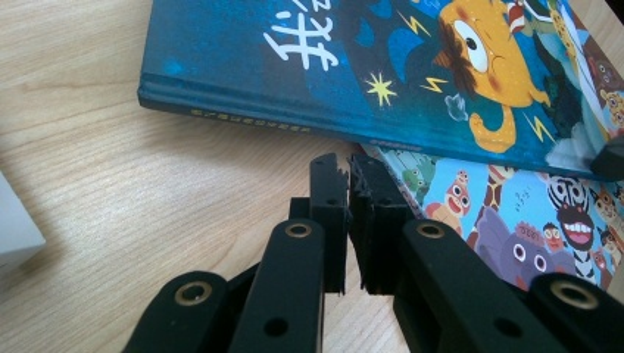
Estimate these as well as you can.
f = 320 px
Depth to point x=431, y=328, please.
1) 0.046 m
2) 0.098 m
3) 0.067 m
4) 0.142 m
3) 0.067 m
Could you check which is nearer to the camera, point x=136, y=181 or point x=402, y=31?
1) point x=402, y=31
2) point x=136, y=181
2) point x=136, y=181
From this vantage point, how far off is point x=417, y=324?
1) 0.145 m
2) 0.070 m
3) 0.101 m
2) 0.070 m
